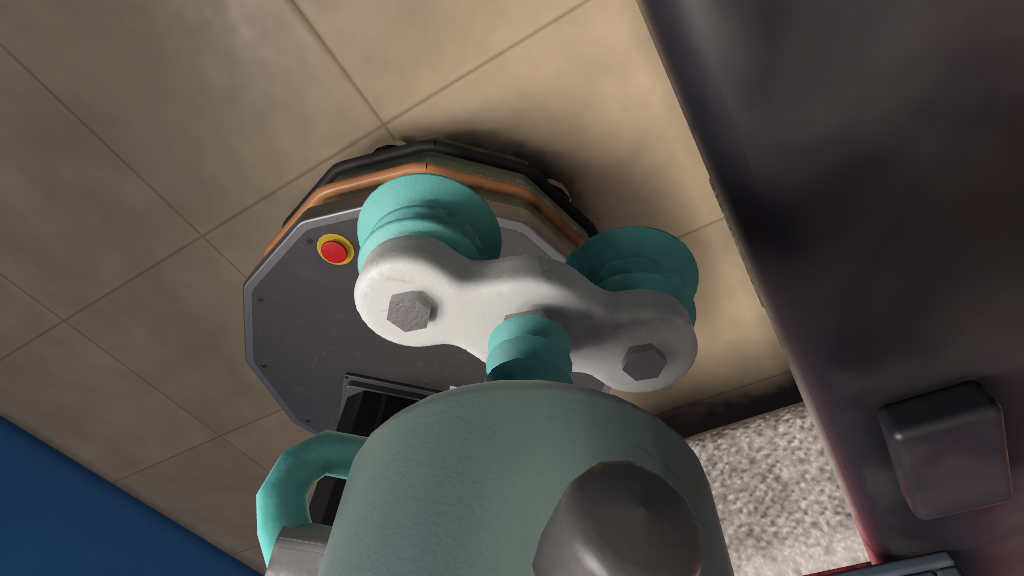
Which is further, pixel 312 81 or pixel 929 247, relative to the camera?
pixel 312 81

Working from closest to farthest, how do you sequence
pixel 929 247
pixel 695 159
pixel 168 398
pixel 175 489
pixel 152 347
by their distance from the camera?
pixel 929 247
pixel 695 159
pixel 152 347
pixel 168 398
pixel 175 489

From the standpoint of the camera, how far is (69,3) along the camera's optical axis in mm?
805

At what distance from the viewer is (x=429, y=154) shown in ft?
2.650

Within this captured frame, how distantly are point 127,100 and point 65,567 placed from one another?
1173 mm

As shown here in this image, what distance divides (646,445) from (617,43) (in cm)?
84.0

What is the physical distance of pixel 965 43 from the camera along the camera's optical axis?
0.362ft

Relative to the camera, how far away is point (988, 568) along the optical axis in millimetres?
226

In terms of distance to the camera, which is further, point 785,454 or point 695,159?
point 695,159

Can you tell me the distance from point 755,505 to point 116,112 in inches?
44.52

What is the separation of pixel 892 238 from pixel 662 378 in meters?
0.069

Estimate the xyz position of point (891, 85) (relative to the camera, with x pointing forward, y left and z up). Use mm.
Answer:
(116, -77, 41)

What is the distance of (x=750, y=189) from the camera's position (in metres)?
0.134

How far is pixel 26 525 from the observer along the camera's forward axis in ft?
4.373

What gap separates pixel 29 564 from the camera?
1310mm

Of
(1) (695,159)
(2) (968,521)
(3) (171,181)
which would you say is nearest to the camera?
(2) (968,521)

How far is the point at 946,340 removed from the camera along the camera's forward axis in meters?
0.156

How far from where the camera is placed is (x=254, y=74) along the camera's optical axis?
0.856 metres

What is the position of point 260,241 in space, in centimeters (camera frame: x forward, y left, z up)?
(103.8, 45.7, 8.5)

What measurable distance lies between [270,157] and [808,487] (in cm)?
95.1

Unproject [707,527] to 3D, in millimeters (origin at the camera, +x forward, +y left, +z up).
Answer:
(64, -22, -27)

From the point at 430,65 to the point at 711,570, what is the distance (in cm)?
86.8

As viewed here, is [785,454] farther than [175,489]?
No
